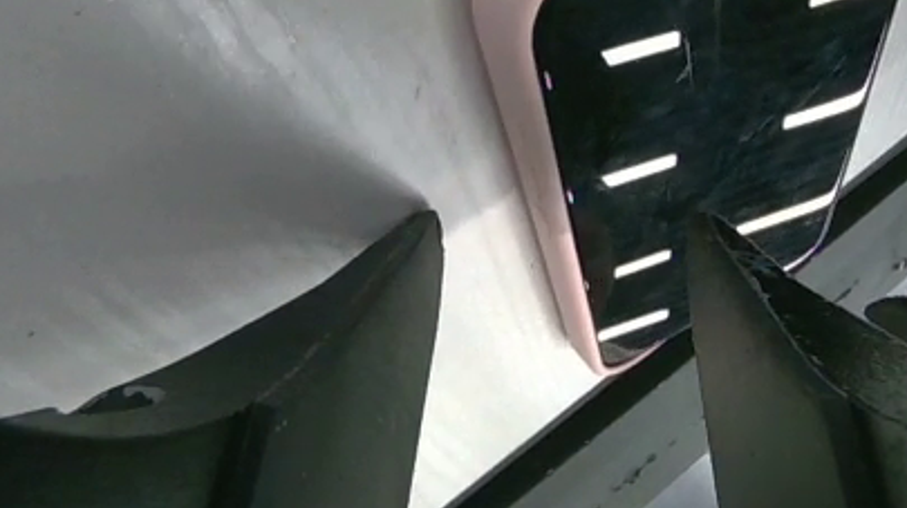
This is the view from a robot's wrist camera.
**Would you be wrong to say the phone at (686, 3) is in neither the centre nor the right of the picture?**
yes

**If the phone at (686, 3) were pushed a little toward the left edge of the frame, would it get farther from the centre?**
no

